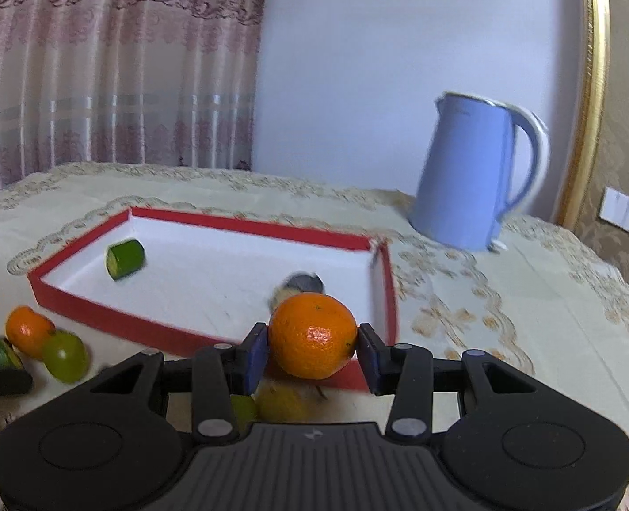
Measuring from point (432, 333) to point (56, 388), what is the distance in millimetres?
307

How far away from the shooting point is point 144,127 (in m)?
0.954

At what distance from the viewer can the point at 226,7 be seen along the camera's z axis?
1002 millimetres

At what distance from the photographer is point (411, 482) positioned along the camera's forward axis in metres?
0.042

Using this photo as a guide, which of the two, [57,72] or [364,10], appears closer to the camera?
[57,72]

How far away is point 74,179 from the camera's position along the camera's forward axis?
568 mm

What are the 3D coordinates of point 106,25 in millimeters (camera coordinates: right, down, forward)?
(-654, -721, 694)

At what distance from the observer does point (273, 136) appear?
132.2 cm

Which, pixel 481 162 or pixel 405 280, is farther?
pixel 481 162

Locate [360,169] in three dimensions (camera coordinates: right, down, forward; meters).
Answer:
(0.169, -0.314, 1.181)

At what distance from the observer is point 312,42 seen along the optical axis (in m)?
1.079

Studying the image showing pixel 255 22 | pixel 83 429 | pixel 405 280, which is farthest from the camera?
pixel 255 22

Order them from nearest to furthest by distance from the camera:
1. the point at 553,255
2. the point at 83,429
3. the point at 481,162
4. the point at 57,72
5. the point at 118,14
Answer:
the point at 83,429
the point at 481,162
the point at 553,255
the point at 57,72
the point at 118,14

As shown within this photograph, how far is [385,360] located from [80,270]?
1.092 ft

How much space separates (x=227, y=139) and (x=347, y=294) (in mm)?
1224

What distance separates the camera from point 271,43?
1.161 metres

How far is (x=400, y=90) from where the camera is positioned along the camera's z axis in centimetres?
99.5

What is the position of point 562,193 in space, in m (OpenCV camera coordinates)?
(0.688, -0.169, 0.719)

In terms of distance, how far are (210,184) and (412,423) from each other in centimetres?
60.2

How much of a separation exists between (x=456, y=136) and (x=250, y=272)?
34.1 centimetres

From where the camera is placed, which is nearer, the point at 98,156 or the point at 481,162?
the point at 481,162

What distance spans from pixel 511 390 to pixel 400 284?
28.3 centimetres

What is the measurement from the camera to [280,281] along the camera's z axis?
1.067 ft
